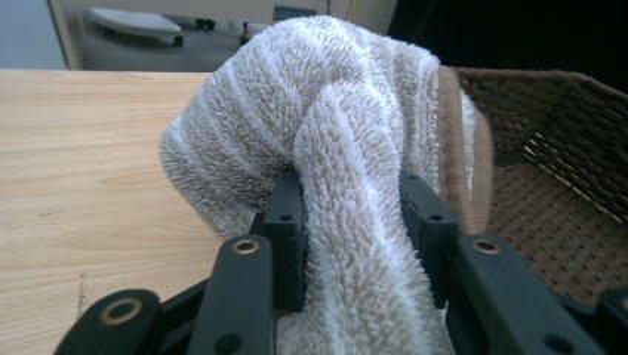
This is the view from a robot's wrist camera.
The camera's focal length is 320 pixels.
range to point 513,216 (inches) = 12.4
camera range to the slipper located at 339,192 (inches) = Not in view.
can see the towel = Yes.
